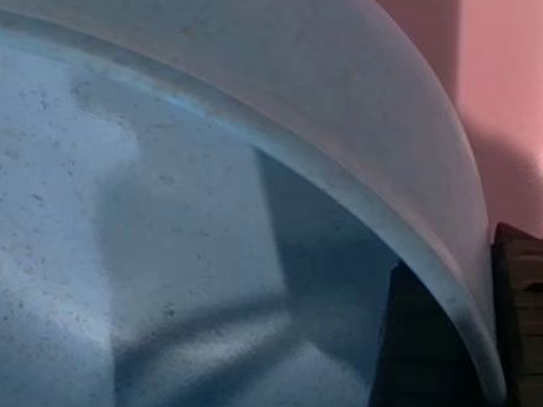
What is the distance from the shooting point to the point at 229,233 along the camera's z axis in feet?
0.607

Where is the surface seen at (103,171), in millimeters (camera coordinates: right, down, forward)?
(-35, -6, 184)

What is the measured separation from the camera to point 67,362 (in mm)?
194

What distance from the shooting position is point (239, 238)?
18.4 centimetres

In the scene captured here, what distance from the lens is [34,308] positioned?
19.5 cm

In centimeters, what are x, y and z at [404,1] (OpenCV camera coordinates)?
(3.2, -4.8, 19.8)

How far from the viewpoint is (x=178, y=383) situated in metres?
0.194

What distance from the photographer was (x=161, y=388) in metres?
0.194

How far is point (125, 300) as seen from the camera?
19.7cm

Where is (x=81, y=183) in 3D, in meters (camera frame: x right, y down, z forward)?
(-0.041, -0.004, 0.186)

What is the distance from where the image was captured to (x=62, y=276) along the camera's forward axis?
19.6cm

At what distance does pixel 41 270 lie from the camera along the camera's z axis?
195 millimetres
